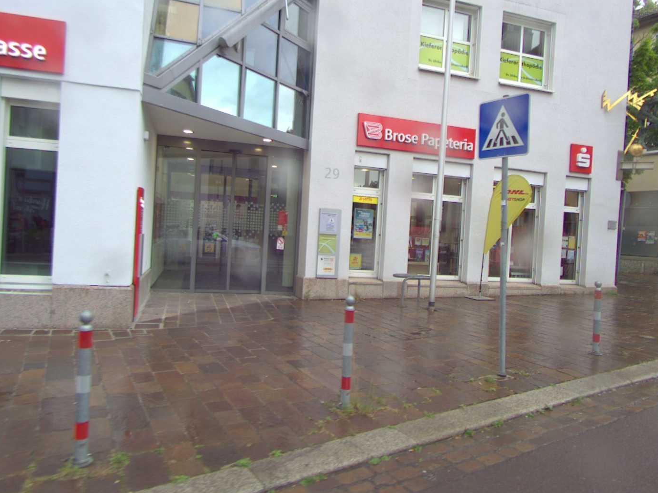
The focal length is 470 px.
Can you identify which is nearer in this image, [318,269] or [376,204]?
[318,269]

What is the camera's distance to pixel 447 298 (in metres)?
10.3

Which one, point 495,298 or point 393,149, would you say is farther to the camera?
point 495,298

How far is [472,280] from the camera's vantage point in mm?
11107

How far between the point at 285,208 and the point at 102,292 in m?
4.68

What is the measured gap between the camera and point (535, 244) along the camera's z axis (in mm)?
11893

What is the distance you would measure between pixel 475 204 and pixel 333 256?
368 cm

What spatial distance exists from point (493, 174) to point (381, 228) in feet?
10.3

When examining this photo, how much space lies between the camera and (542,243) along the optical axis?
1185 centimetres

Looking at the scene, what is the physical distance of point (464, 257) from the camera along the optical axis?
1105cm

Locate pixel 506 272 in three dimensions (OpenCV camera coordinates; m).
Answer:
(4.32, 0.61, 11.81)

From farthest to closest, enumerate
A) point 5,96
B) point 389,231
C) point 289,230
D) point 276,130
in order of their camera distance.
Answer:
point 289,230
point 389,231
point 276,130
point 5,96

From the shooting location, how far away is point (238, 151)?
38.0 feet

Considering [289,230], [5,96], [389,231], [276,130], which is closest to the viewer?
[5,96]

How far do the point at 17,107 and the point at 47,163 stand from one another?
878 millimetres

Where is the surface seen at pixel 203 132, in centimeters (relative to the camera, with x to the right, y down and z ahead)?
(-256, -223, 939)

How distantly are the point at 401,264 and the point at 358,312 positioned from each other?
1390mm

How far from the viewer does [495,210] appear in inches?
415

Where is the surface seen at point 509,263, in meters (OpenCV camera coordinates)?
(4.69, 0.42, 12.58)

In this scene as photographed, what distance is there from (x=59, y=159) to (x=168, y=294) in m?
3.28

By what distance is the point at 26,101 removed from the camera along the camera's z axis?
6.21 meters

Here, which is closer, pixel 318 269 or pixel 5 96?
pixel 5 96

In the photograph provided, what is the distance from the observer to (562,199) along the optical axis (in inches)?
539
